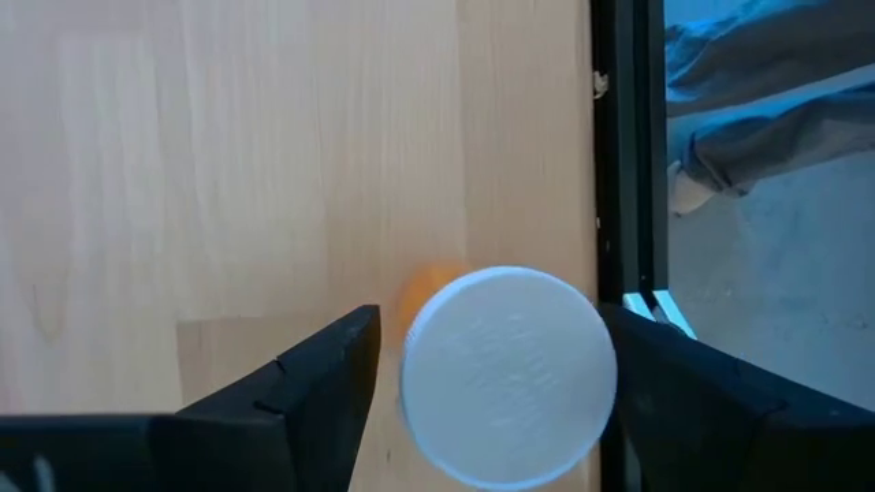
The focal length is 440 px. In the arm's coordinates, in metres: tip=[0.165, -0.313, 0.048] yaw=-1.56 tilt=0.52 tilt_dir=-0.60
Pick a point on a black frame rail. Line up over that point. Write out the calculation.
Black frame rail: at (628, 151)
Spot straight below the gripper: (481, 327)
Error right in the image ≈ 0.069 m
Error up in the image ≈ 0.058 m
Image right, in the arm's axes = (cos(yaw), sin(yaw)) = (cos(-1.56), sin(-1.56)) = (0.011, -1.000)
Image up, in the arm's axes = (-sin(yaw), cos(yaw)) = (1.000, 0.011)
Move = error right * image right + error up * image up = 0.069 * (0.011, -1.000) + 0.058 * (1.000, 0.011) = (0.059, -0.068) m
New position = tip + move = (0.165, -0.313) + (0.059, -0.068) = (0.224, -0.381) m
Length of the move = sqrt(0.059^2 + (-0.068)^2) = 0.090 m
Already lined up (within 0.02 m)? 0.090 >= 0.02, so no
